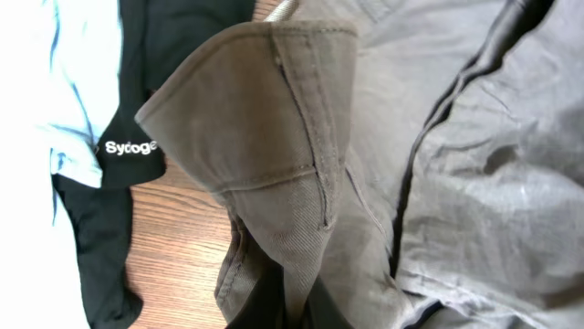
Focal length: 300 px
Given the point at [452, 116] and the thick stitched waistband near [273, 128], return the one closer to the camera.
The thick stitched waistband near [273, 128] is closer.
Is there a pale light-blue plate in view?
No
